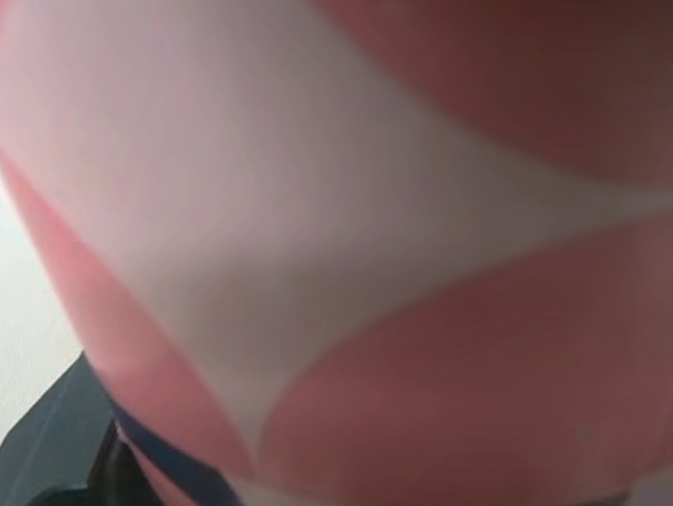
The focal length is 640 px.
- Depth of the surface at 417,111 from the viewer?
(A) 20 millimeters
(B) 41 millimeters
- (B) 41 millimeters
- From where this photo was taken, how far away is the surface at 342,94?
(A) 41 millimeters
(B) 67 millimeters
- (A) 41 millimeters
- Quick sanity check: the surface at 125,482 more than 30 millimeters out from the camera?
(A) Yes
(B) No
- (A) Yes
- The surface at 367,85 — depth?
(A) 23 millimeters
(B) 14 millimeters
(C) 8 millimeters
(D) 40 millimeters
- (D) 40 millimeters
- What distance separates the surface at 446,21 from the surface at 367,85?
- 6 millimeters.
- In the actual world, the surface at 342,94 is how far from the surface at 417,111?
- 5 millimeters.
